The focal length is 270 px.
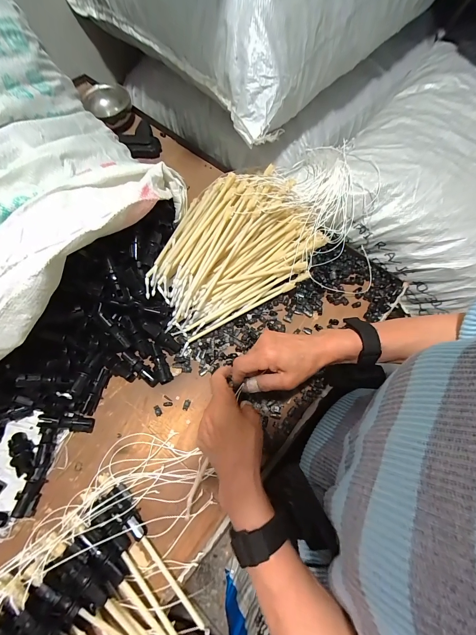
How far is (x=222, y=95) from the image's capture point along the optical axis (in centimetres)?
43.6

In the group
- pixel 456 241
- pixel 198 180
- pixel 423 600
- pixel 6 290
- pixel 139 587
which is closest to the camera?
pixel 423 600

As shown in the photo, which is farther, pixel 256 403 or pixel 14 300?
pixel 256 403

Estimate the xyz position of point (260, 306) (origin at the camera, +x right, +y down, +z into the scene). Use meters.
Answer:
(0.039, -0.019, 0.465)

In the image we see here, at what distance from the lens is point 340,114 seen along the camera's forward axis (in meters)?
0.655

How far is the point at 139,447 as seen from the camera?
386 millimetres

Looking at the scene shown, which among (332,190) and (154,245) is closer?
(154,245)

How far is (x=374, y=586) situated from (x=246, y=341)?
312 millimetres

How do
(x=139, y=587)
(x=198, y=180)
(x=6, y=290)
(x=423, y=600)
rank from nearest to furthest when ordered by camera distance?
(x=423, y=600) → (x=6, y=290) → (x=139, y=587) → (x=198, y=180)

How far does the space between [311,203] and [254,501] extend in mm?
434

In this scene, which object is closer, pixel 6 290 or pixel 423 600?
pixel 423 600

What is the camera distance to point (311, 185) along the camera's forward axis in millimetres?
468

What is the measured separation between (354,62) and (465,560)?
0.765 metres

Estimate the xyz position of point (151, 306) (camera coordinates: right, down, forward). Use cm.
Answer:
(-13.3, -1.7, 42.1)

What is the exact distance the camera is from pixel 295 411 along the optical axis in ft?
1.322

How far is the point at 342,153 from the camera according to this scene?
20.29 inches

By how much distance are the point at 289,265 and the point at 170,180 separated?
23.8 centimetres

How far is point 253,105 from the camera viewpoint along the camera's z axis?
0.396m

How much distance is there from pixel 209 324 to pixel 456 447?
1.124 ft

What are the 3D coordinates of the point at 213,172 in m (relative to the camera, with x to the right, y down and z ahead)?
(-0.053, -0.315, 0.593)

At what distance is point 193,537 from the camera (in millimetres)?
343

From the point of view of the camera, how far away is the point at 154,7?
448 millimetres

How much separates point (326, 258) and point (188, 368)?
1.011 feet
